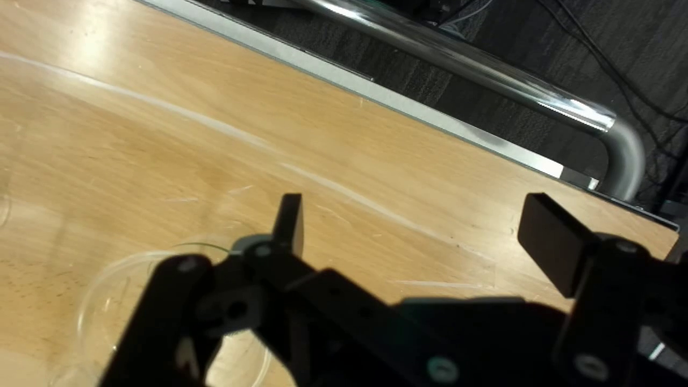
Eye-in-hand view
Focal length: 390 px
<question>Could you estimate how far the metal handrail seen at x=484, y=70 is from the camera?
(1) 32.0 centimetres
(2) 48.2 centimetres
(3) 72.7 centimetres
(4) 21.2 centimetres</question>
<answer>(1)</answer>
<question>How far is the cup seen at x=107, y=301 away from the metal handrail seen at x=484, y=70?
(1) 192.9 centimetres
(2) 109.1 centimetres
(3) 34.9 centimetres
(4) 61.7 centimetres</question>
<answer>(3)</answer>
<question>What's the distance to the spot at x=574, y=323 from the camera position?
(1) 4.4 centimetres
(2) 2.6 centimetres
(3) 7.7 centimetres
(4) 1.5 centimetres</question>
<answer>(3)</answer>
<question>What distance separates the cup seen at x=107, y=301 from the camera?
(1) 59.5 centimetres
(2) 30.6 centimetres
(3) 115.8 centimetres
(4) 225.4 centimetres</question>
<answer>(2)</answer>
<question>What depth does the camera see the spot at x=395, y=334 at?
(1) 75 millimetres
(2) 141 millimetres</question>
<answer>(1)</answer>
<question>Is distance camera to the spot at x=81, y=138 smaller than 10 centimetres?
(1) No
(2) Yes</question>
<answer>(1)</answer>
